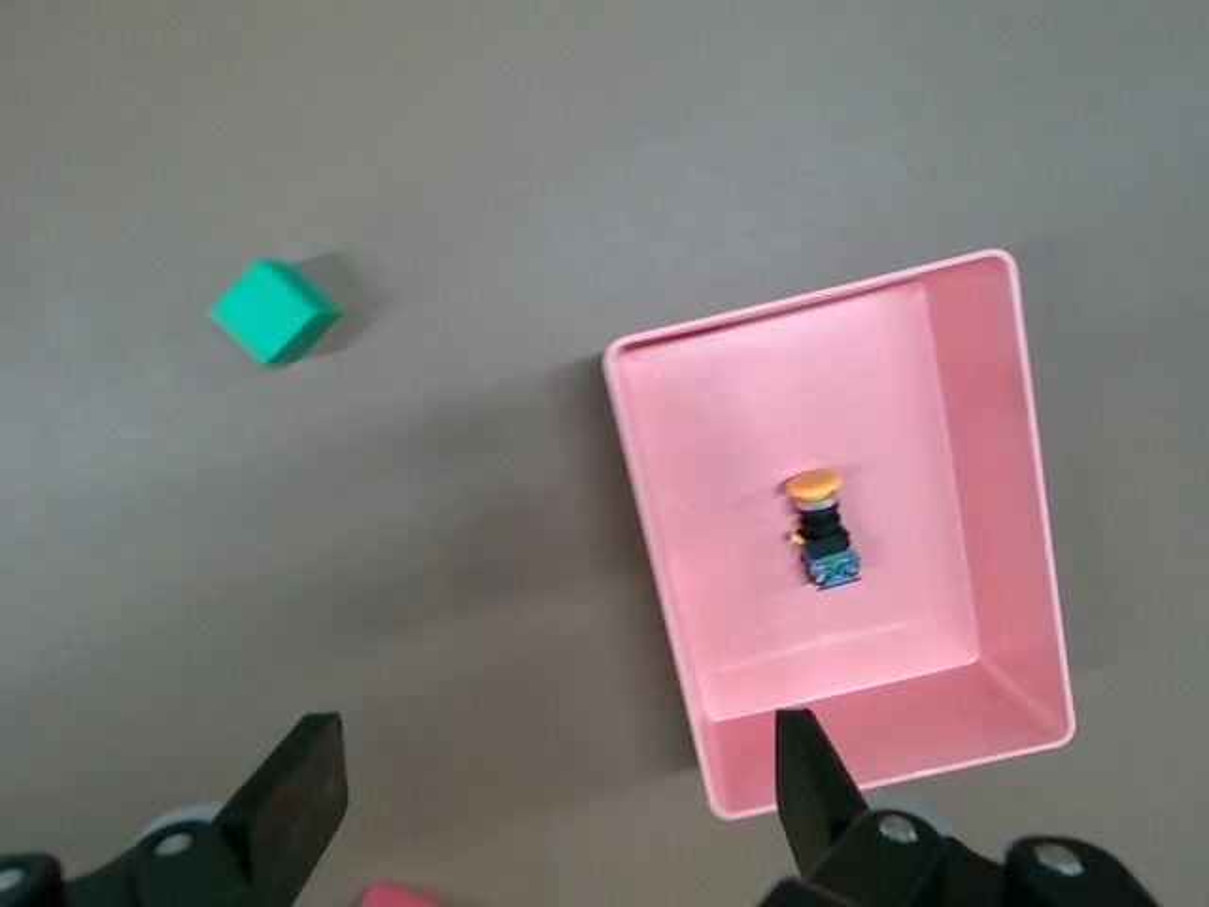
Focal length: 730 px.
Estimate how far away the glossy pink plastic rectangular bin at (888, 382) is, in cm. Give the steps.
Physical span ~ 32.8 cm
Opposite edges: (805, 297), (915, 775)
Span in the image = sqrt((915 - 805)**2 + (775 - 297)**2) = 490 px
Depth = focal length * physical span / span in the image = 730 * 32.8 / 490 = 48.9 cm
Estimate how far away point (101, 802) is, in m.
0.585
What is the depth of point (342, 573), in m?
0.549
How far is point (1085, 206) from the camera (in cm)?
50.0
